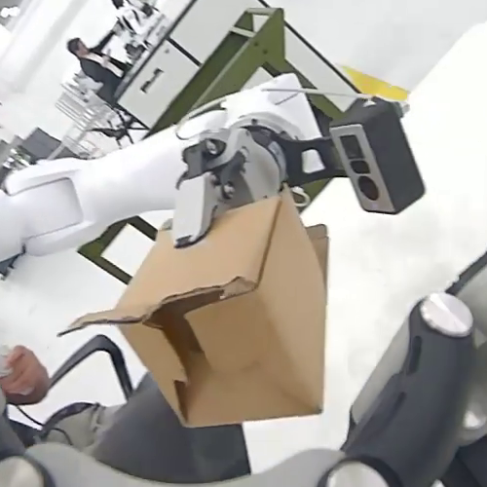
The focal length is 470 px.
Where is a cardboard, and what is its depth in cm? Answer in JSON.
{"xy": [222, 318], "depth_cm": 21.3}
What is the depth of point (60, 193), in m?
0.552
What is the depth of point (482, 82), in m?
0.570
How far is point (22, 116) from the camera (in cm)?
608.5
